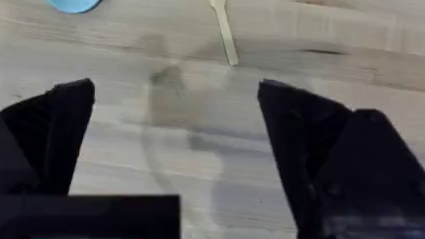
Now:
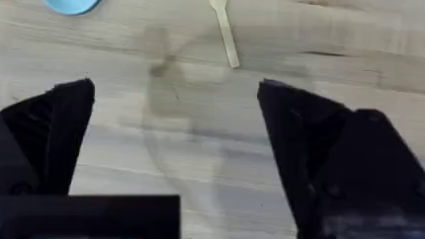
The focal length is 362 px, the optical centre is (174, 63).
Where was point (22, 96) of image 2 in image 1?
[23, 94]
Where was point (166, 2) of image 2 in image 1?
[166, 1]
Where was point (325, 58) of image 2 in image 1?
[322, 56]
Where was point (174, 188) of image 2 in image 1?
[173, 185]
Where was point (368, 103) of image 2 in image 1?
[364, 101]
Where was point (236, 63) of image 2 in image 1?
[235, 61]
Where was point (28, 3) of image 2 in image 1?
[31, 2]
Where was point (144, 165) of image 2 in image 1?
[145, 162]
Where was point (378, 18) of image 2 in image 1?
[373, 17]
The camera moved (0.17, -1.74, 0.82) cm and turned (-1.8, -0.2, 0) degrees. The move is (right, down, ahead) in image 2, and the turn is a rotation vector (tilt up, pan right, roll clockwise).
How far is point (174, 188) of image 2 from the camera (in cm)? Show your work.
Match in image 1: (173, 185)
Lens distortion: small
Without the rotation = (173, 185) rotated by (1.8, 0.2, 0) degrees = (174, 172)
Disparity in y = 172 - 188 = -16 px
Pixels from centre = 172 - 63 = 109 px
Depth = (focal length * move down - pixels from centre * move ahead) / disparity = (362 * (-1.74) - 109 * 0.82) / (-16) = (-629.88 - 89.38) / (-16) = -719.26 / (-16) = 45.0 cm
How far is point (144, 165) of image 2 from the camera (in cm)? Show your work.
Match in image 1: (145, 162)
Lens distortion: small
Without the rotation = (145, 162) rotated by (1.8, 0.2, 0) degrees = (146, 150)
Disparity in y = 150 - 165 = -15 px
Pixels from centre = 150 - 63 = 87 px
Depth = (focal length * move down - pixels from centre * move ahead) / disparity = (362 * (-1.74) - 87 * 0.82) / (-15) = (-629.88 - 71.34) / (-15) = -701.22 / (-15) = 46.7 cm
